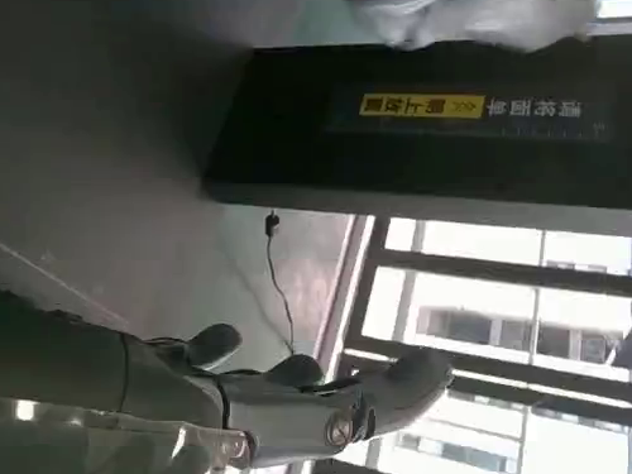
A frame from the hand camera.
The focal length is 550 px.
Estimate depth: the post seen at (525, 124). about 36.4 centimetres
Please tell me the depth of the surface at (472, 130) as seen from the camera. about 37.6 centimetres
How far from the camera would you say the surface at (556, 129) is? about 35.5 centimetres
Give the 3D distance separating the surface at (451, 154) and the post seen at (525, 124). about 5.1 centimetres
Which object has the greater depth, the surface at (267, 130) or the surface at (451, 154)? the surface at (267, 130)
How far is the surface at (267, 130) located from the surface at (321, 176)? about 7.1 centimetres
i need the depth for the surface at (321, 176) about 40.1 centimetres
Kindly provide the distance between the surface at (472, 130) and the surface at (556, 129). about 5.3 centimetres
